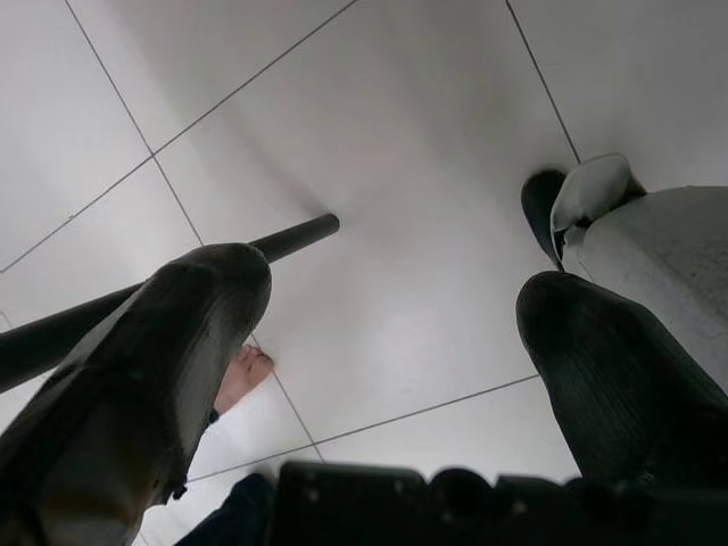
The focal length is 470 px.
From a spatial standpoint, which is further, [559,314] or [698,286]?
[698,286]

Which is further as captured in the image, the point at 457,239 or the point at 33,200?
the point at 33,200

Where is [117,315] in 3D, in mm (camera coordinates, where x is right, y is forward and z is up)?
(-36, 66, -6)

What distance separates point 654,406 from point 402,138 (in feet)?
1.852

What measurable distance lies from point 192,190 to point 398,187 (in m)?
0.336

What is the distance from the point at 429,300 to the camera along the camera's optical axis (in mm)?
647

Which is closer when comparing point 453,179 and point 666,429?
point 666,429

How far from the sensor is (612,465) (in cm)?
7.0

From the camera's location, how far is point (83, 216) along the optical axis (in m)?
0.816

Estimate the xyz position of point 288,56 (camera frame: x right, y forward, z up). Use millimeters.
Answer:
(-107, 617, 293)

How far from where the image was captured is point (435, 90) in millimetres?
567

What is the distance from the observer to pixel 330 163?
63.1 centimetres

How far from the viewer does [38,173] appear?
32.89 inches

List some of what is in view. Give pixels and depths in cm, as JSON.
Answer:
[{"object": "black bar", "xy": [284, 242], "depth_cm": 51.2}]

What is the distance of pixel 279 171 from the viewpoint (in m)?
0.660

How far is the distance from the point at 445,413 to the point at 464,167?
1.178 feet

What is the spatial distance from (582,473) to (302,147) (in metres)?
0.612

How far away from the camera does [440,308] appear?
2.116 feet
